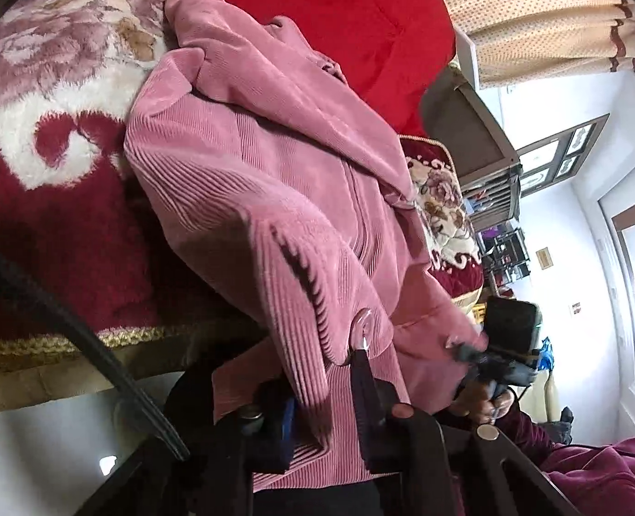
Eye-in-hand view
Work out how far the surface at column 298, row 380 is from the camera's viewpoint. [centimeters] 8.9 cm
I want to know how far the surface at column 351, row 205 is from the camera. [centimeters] 27.4 cm
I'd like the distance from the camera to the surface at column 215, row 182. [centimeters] 10.3 cm
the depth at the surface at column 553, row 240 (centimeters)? 331.1 cm
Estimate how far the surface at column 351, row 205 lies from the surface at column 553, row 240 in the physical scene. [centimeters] 480.6 cm
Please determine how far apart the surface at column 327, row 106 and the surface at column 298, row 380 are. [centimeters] 27.1 cm
